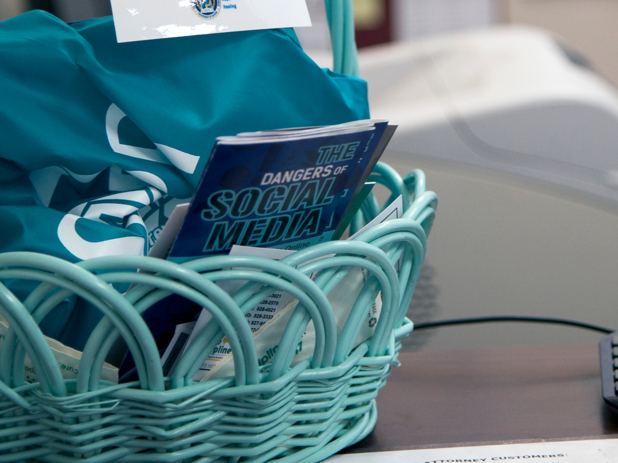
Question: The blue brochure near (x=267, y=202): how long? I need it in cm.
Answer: Probably 20.2 cm.

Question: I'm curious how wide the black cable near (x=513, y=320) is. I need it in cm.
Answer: Roughly 0.3 cm.

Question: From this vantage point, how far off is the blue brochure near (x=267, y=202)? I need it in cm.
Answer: Roughly 74.6 cm from the viewpoint.

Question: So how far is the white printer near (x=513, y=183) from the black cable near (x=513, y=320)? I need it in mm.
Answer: Best guess: 427 mm.

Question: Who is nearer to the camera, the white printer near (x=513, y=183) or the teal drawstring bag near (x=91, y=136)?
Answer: the teal drawstring bag

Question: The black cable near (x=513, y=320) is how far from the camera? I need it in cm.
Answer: About 98.2 cm from the camera.

